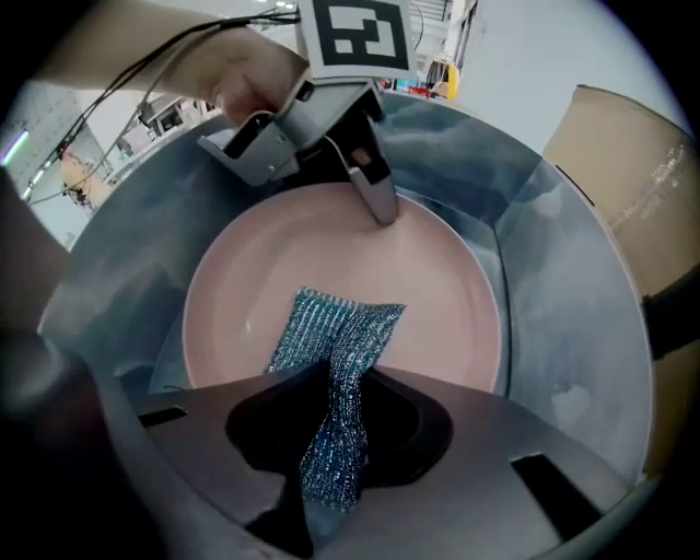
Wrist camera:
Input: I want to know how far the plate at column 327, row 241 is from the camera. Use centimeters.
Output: Looks like 17.0 centimeters.
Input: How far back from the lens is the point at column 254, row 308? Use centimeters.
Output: The point at column 254, row 308 sits about 13.9 centimeters away.
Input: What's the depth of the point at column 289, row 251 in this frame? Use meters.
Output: It's about 0.161 meters away.
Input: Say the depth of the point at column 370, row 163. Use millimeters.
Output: Roughly 109 millimeters.
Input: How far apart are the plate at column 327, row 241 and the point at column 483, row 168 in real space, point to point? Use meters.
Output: I'd say 0.220 meters.
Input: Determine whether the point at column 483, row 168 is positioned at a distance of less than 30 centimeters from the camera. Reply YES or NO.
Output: YES
